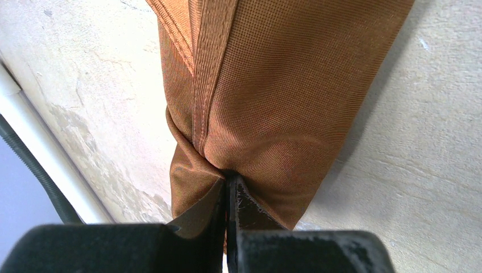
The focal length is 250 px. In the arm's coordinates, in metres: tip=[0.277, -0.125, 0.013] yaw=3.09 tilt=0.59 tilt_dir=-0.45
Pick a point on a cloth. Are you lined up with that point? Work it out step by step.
Cloth: pixel (271, 62)
Going straight down, the gripper lands at: (239, 172)
Error right in the image ≈ 0.028 m
Error up in the image ≈ 0.081 m
Image right, in the arm's axes = (cos(yaw), sin(yaw)) = (cos(3.09), sin(3.09)) = (-0.999, 0.052)
Image up, in the arm's axes = (-sin(yaw), cos(yaw)) = (-0.052, -0.999)
Move = error right * image right + error up * image up = 0.028 * (-0.999, 0.052) + 0.081 * (-0.052, -0.999) = (-0.032, -0.079) m
Goal = tip + move = (0.277, -0.125) + (-0.032, -0.079) = (0.245, -0.204) m
Distance to move = sqrt((-0.032)^2 + (-0.079)^2) = 0.085 m
Lined up (within 0.02 m)? 0.085 >= 0.02, so no
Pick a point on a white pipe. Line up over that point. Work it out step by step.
White pipe: pixel (19, 113)
Going straight down, the gripper lands at: (239, 172)
Error right in the image ≈ -0.300 m
Error up in the image ≈ -0.036 m, after correcting for the viewing angle (in raw pixels, the point is above the landing spot)
Image right, in the arm's axes = (cos(yaw), sin(yaw)) = (cos(3.09), sin(3.09)) = (-0.999, 0.052)
Image up, in the arm's axes = (-sin(yaw), cos(yaw)) = (-0.052, -0.999)
Move = error right * image right + error up * image up = -0.300 * (-0.999, 0.052) + (-0.036) * (-0.052, -0.999) = (0.302, 0.020) m
Goal = tip + move = (0.277, -0.125) + (0.302, 0.020) = (0.579, -0.105) m
Distance to move = sqrt(0.302^2 + 0.020^2) = 0.303 m
Lined up before the move (within 0.02 m)? 0.303 >= 0.02, so no
